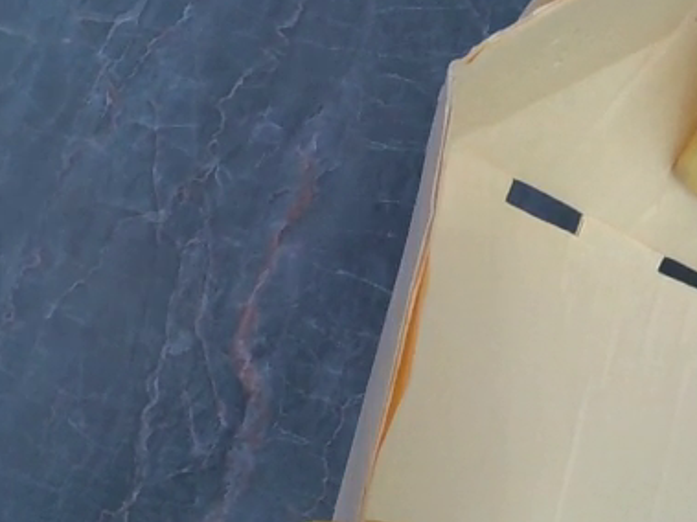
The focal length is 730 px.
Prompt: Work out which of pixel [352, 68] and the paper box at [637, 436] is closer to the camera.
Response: paper box at [637, 436]

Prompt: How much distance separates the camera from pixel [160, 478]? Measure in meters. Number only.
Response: 0.248

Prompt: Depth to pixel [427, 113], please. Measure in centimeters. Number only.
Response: 24.6

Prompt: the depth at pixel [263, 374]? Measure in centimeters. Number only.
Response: 24.5

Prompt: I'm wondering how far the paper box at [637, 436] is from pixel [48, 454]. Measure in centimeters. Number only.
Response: 20.3

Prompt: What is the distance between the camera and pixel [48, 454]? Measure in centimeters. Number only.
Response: 26.0

